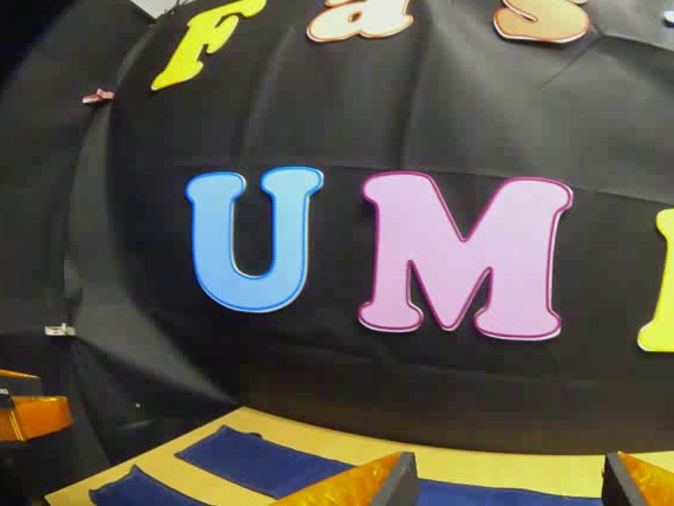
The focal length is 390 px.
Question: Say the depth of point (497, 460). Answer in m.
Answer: 0.589 metres.

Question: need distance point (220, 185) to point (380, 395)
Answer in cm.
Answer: 58.8 centimetres.

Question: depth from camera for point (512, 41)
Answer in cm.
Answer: 59.7 centimetres.

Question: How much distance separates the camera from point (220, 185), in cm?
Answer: 78.6 centimetres.

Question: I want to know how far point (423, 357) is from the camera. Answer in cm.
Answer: 65.0 centimetres.

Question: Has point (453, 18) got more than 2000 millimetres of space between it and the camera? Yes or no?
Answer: No.

